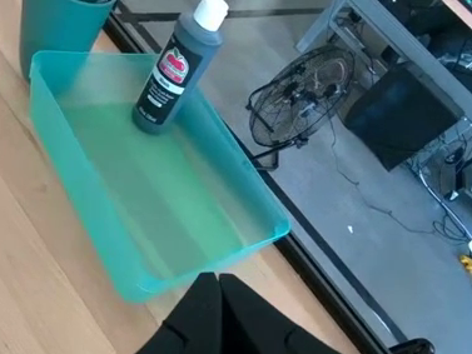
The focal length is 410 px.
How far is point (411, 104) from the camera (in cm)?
241.2
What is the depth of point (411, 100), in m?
2.405
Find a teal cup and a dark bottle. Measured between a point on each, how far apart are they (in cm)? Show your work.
Teal cup: pixel (60, 23), depth: about 37.1 cm
Dark bottle: pixel (197, 39), depth: about 39.9 cm
Difference across the image: about 12.6 cm
Depth difference = 39.9 - 37.1 = 2.8 cm
Distance = sqrt(difference across the image^2 + depth difference^2) = sqrt(12.6^2 + 2.8^2) = 12.9 cm
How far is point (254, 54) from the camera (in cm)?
261.2
